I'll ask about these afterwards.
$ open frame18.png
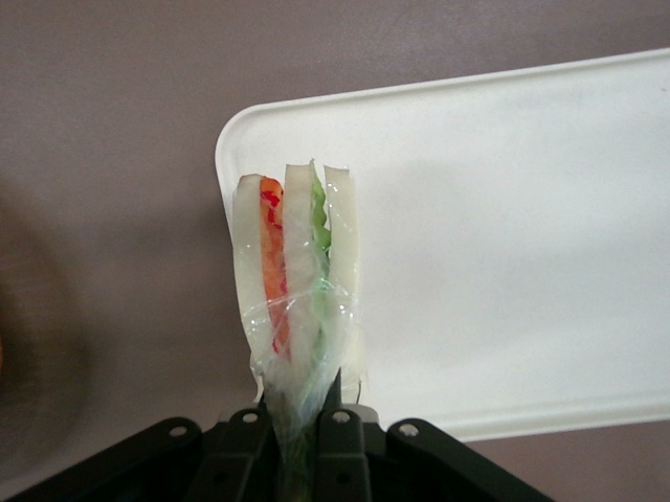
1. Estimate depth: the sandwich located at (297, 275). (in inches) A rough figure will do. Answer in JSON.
{"result_in": 5}
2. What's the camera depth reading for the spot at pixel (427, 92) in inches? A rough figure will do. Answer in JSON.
{"result_in": 10}
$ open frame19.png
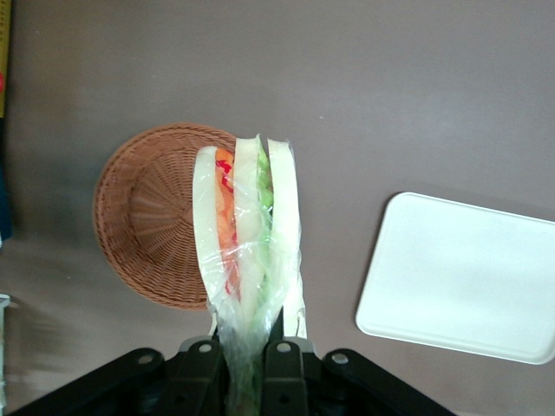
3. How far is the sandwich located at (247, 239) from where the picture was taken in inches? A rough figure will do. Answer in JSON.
{"result_in": 6}
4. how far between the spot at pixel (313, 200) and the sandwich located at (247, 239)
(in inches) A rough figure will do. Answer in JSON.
{"result_in": 17}
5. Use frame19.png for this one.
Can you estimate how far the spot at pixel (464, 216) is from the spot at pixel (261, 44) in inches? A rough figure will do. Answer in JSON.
{"result_in": 17}
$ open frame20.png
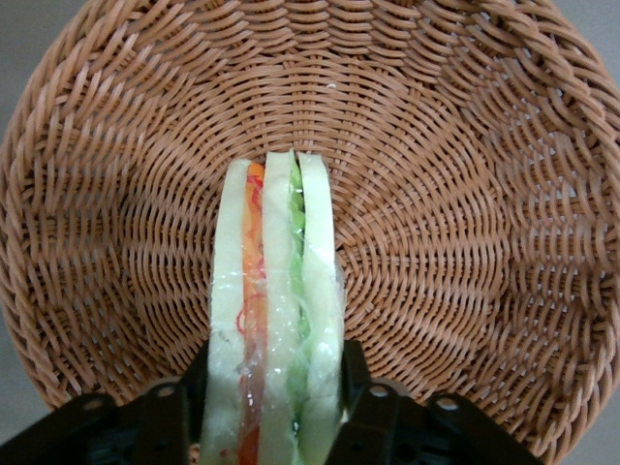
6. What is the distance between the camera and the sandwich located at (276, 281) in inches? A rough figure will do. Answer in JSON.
{"result_in": 6}
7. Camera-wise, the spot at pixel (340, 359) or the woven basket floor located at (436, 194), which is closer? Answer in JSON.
{"result": "spot at pixel (340, 359)"}
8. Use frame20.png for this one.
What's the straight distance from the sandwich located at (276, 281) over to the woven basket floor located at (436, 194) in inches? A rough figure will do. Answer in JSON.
{"result_in": 4}
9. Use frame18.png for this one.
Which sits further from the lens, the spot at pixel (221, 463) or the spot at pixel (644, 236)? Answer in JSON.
{"result": "spot at pixel (644, 236)"}
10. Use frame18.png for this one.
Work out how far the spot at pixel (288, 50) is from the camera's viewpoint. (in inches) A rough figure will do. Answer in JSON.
{"result_in": 10}
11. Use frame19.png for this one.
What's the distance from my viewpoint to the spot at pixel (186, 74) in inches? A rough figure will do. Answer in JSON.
{"result_in": 20}
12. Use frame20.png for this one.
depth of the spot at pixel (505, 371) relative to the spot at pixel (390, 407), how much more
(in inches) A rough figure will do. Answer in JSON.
{"result_in": 4}
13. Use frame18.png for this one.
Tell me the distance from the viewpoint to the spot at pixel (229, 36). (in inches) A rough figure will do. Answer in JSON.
{"result_in": 10}
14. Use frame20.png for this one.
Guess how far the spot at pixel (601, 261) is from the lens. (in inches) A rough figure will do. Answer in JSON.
{"result_in": 6}
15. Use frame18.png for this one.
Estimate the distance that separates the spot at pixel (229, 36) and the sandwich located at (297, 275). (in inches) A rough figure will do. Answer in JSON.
{"result_in": 7}
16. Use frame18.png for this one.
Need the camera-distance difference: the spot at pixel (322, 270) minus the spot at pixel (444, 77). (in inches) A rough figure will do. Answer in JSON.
{"result_in": -4}
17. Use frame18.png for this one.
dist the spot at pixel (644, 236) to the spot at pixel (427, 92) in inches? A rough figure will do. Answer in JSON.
{"result_in": 7}
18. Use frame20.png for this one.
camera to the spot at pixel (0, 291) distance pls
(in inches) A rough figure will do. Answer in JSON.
{"result_in": 7}
